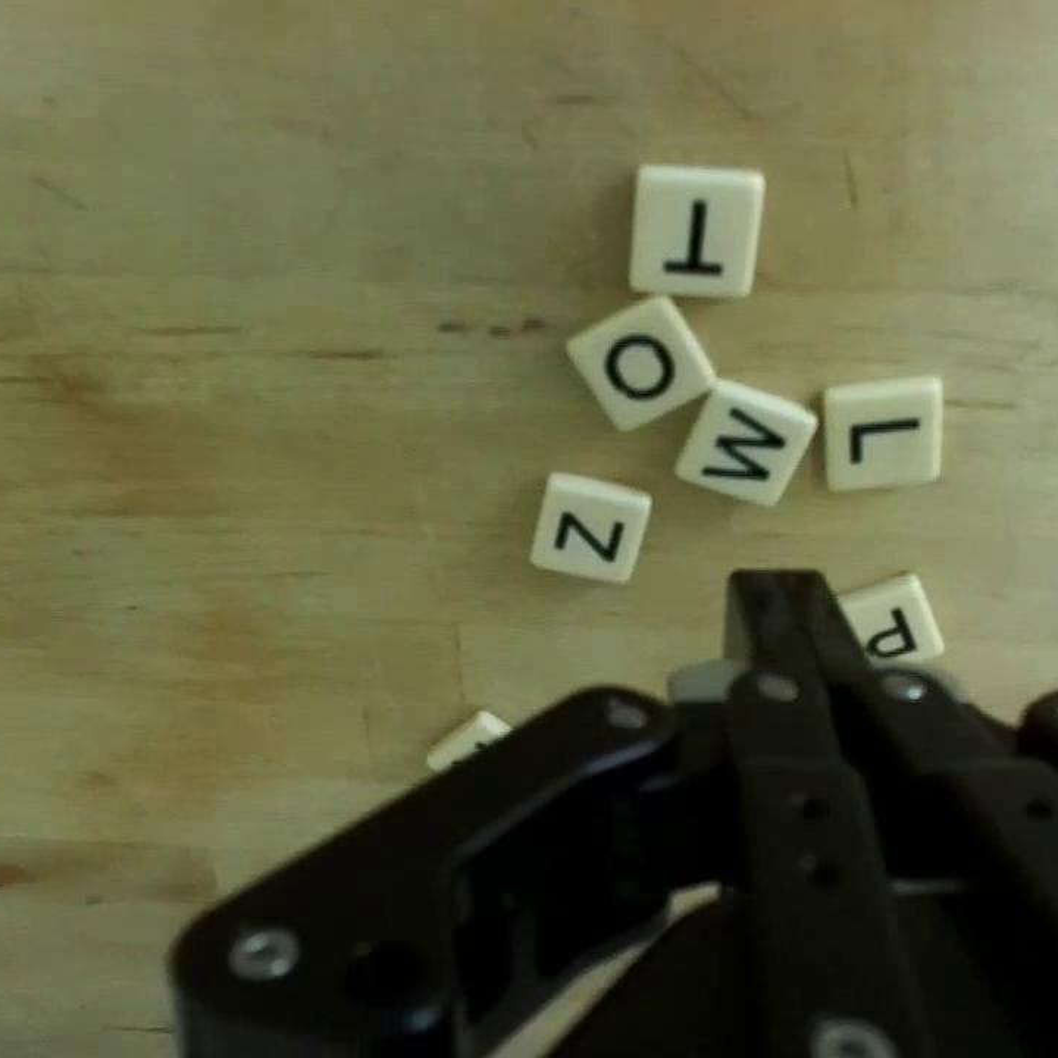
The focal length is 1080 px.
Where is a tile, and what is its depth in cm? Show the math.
Location: (637, 354)
Edges: (590, 391), (692, 335)
Apparent size = √((692 − 590)² + (391 − 335)²) = 116 px
Physical size ≈ 1.9 cm
Distance = focal length × physical size ÷ apparent size = 1080 × 1.9 ÷ 116 = 17.7 cm
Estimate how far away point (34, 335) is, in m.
0.181
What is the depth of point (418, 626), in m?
0.212
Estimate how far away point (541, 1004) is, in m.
0.110
